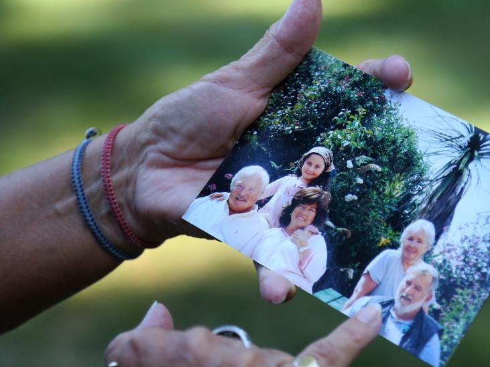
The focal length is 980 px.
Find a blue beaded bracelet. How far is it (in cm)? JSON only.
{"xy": [84, 198], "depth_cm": 53.7}
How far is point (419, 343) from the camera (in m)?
0.451
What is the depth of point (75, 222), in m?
0.535
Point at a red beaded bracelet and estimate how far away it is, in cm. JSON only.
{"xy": [110, 188], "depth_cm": 53.5}
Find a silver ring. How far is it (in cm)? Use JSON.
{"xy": [234, 334], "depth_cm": 44.0}
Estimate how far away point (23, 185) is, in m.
0.537
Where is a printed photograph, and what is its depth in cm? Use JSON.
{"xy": [376, 203], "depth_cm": 48.3}
